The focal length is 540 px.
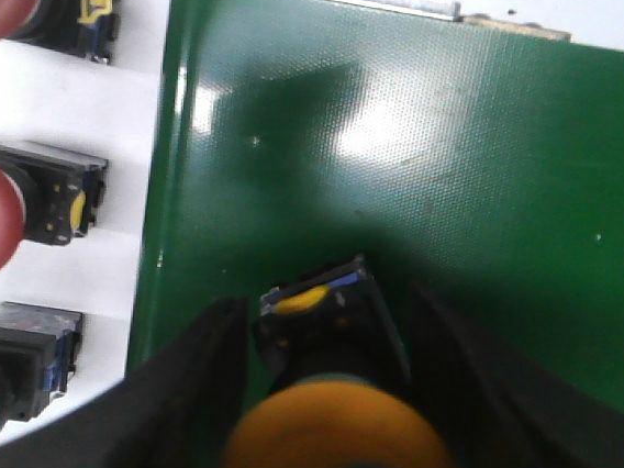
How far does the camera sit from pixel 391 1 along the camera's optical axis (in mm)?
142

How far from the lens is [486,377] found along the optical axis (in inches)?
3.37

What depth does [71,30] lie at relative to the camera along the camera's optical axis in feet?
0.58

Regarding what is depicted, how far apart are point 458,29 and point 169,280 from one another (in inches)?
4.24

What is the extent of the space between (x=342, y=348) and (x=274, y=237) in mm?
47

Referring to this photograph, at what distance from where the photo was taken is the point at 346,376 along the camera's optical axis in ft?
0.34

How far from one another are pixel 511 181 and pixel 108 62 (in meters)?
0.16

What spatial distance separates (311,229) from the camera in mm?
156

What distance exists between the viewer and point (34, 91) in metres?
0.21

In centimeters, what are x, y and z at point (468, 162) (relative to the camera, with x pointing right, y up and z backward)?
(4.5, 2.1, -15.3)

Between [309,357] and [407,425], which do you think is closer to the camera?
[407,425]

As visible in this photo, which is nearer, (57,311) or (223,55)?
(223,55)

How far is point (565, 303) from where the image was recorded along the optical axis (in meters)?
0.16

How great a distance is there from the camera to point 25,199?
16.0 cm

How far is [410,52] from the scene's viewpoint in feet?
0.48

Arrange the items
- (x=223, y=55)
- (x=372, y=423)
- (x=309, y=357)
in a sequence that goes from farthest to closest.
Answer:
(x=223, y=55) → (x=309, y=357) → (x=372, y=423)

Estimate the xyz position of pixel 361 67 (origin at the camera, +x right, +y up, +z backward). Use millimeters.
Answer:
(14, 46, -146)

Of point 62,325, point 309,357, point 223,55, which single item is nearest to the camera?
point 309,357

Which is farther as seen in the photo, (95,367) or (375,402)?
(95,367)

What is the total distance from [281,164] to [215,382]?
0.07m

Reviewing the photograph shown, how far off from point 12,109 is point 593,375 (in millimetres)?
228

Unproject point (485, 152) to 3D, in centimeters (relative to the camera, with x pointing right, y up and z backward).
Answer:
(4.9, 2.3, -15.2)

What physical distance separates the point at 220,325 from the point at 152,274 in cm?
6.0
